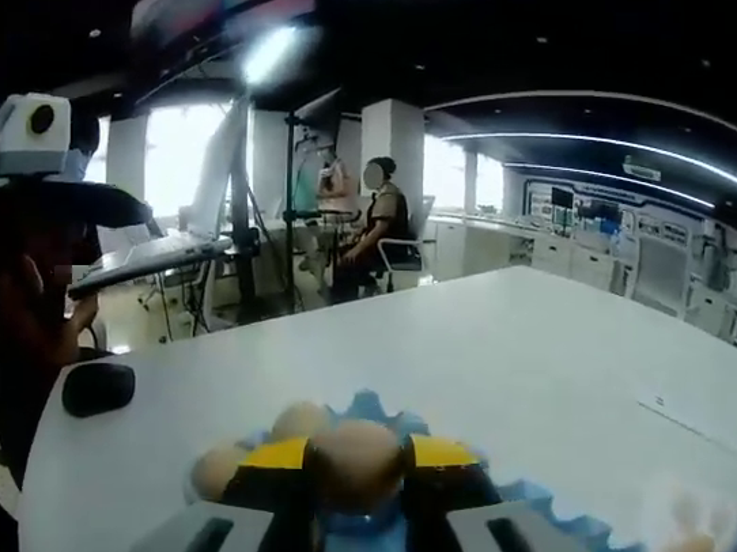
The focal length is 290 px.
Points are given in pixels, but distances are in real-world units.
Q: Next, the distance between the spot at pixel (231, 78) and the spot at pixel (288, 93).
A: About 0.92 meters, straight-line.
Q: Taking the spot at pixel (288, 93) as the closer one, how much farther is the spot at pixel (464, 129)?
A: 1.15 meters.
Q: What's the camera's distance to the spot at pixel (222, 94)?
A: 3.17 meters.
